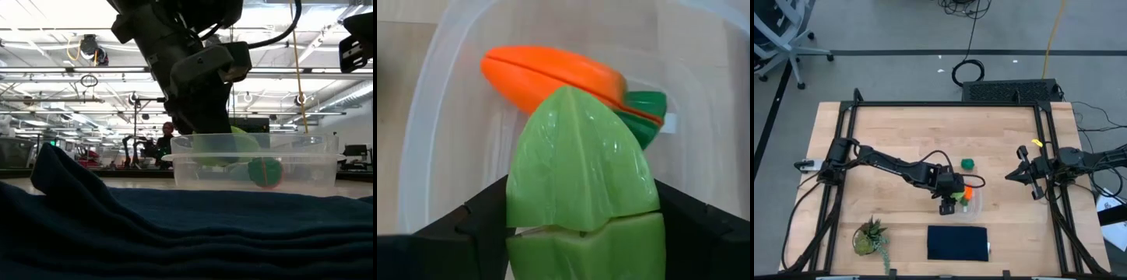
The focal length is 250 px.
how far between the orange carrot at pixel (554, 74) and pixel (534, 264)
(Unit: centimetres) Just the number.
7.7
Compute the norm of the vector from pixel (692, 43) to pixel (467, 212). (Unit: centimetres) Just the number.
15.6
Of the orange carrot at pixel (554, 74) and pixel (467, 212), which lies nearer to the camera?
pixel (467, 212)
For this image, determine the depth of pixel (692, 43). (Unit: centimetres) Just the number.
15.4
